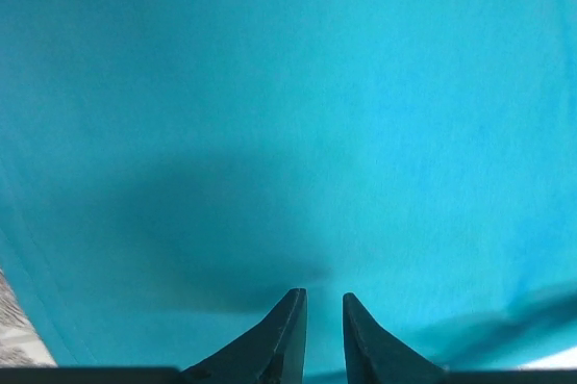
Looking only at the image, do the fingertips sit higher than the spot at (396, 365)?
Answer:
yes
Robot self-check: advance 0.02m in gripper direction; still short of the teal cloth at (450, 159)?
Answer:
yes
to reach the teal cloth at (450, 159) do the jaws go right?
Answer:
yes
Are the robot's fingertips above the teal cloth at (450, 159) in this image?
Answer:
no
